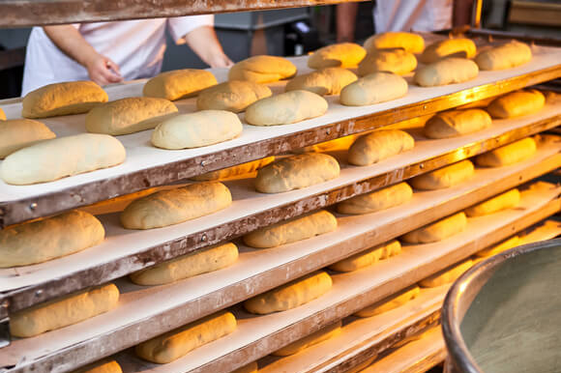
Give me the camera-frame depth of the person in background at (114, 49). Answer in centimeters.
370 cm, roughly.
